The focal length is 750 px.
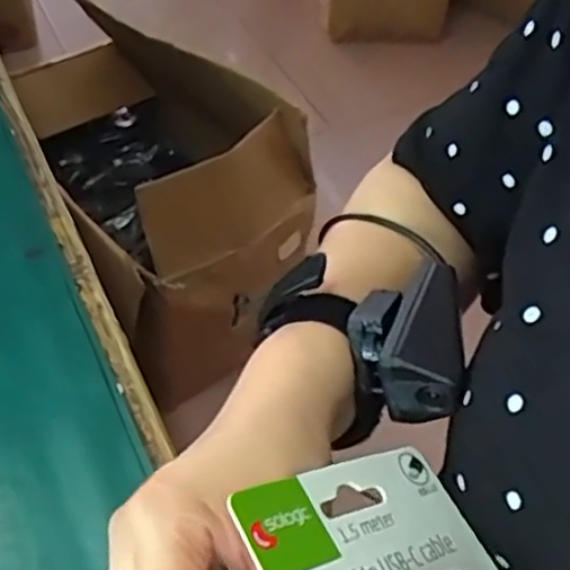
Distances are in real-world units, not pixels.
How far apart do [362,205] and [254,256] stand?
701 millimetres

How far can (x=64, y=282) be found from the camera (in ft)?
1.279

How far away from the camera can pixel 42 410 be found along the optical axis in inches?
13.38

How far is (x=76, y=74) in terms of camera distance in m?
1.380

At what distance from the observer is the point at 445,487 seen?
11.15 inches

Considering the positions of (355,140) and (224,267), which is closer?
(224,267)

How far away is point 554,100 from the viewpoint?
28.9cm

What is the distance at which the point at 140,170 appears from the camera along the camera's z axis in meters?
1.383

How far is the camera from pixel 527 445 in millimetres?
241

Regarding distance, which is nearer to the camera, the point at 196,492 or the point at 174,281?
the point at 196,492

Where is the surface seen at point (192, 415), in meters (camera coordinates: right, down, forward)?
(-0.157, 0.220, 1.253)

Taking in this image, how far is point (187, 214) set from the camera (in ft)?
3.240

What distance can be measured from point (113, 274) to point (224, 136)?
1.543 ft

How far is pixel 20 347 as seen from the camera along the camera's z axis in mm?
361

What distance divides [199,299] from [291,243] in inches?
6.80

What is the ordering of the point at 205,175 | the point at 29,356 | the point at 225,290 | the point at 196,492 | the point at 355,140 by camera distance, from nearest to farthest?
the point at 196,492 → the point at 29,356 → the point at 205,175 → the point at 225,290 → the point at 355,140

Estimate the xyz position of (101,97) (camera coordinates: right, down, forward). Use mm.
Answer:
(-358, -367, 1445)

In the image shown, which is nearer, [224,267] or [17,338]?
[17,338]

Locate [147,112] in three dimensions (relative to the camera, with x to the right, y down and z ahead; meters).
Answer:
(-0.262, -0.328, 1.409)

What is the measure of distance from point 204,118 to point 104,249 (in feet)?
1.477

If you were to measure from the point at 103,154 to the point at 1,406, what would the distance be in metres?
1.113

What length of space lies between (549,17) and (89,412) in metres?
0.250

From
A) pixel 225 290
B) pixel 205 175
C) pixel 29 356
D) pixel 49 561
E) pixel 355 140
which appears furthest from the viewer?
pixel 355 140
